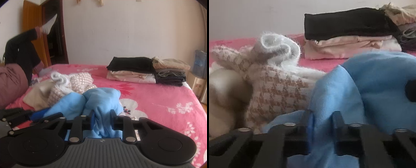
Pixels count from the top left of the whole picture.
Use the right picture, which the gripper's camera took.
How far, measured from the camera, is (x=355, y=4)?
1515mm

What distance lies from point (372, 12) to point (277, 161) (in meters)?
0.682

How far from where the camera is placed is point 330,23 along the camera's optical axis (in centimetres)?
68.3

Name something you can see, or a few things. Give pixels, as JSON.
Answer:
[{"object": "light blue garment", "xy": [378, 83]}]

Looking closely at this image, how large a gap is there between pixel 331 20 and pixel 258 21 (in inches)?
40.48

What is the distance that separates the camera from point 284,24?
1.586 meters

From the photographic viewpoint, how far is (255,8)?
150.4cm

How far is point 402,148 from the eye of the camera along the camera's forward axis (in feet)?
0.261

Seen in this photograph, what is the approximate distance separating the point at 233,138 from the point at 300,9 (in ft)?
5.111

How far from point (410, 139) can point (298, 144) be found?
5.1 cm

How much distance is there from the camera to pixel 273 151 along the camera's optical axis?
79 millimetres

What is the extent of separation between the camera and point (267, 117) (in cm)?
19.4

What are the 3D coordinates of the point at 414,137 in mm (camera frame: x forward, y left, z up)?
(86, -46, -26)

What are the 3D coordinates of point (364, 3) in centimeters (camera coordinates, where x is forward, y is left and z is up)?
(151.1, -40.7, 62.5)

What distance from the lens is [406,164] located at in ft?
0.239
